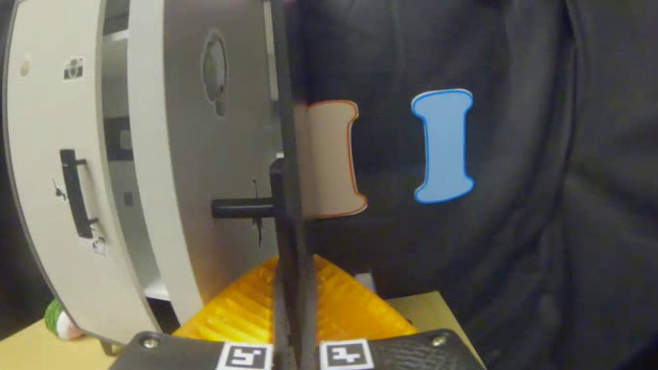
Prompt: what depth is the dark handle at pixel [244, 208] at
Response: 0.122 m.

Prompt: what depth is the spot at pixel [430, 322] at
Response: 0.741 m.

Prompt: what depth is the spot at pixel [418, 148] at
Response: 0.699 m.

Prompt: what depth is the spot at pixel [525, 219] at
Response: 0.745 m.

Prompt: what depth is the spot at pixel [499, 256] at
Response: 0.797 m.

